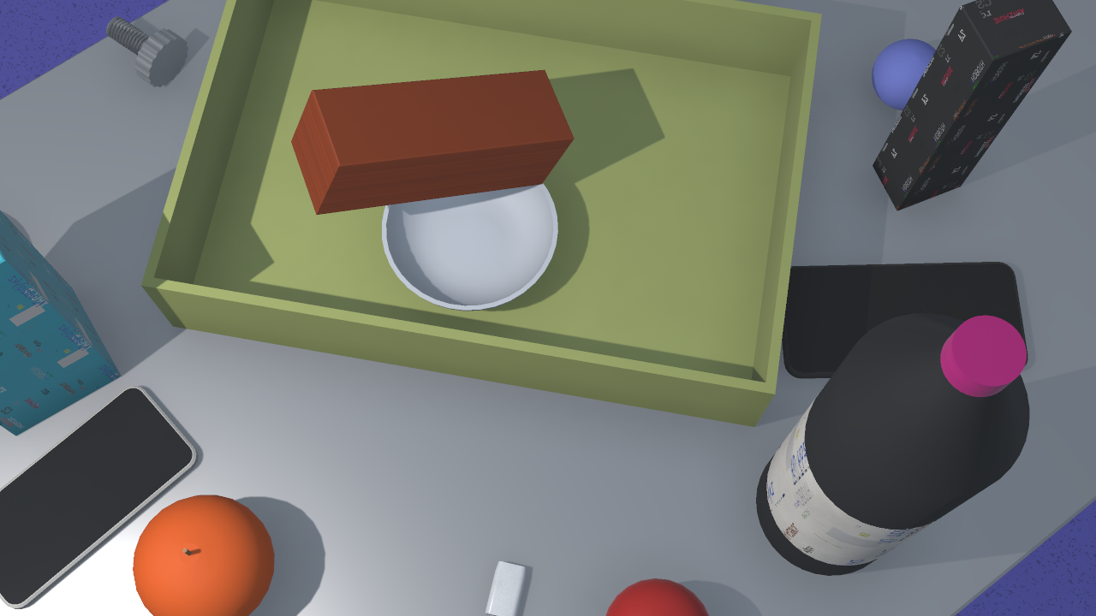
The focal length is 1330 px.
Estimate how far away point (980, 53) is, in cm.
71.8
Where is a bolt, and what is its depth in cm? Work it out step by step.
Position in the image: (151, 51)
Endpoints: (109, 22), (180, 70)
Span in the image = sqrt((180 - 109)^2 + (70 - 22)^2) = 86 px
Physical span ≈ 5.6 cm
Depth = focal length * physical span / span in the image = 1330 * 5.6 / 86 = 86.6 cm
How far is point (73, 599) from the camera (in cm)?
80.1
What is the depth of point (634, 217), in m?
0.887
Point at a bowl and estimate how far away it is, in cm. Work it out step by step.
Position in the image: (472, 245)
Endpoints: (390, 264), (556, 240)
Span in the image = sqrt((556 - 390)^2 + (264 - 240)^2) = 168 px
Physical span ≈ 10.8 cm
Depth = focal length * physical span / span in the image = 1330 * 10.8 / 168 = 85.5 cm
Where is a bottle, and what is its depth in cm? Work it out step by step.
Position in the image: (896, 440)
Endpoints: (843, 360), (944, 514)
Span in the image = sqrt((944 - 843)^2 + (514 - 360)^2) = 184 px
Physical span ≈ 8.7 cm
Depth = focal length * physical span / span in the image = 1330 * 8.7 / 184 = 62.9 cm
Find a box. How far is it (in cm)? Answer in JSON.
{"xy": [967, 95], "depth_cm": 74.7}
